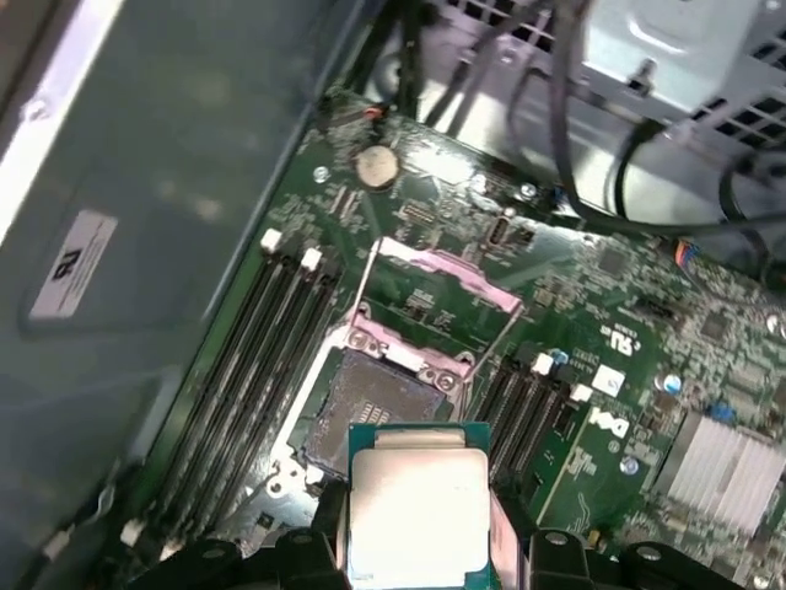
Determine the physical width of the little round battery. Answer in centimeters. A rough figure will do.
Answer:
2
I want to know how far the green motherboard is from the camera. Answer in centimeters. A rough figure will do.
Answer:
24
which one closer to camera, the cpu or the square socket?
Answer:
cpu
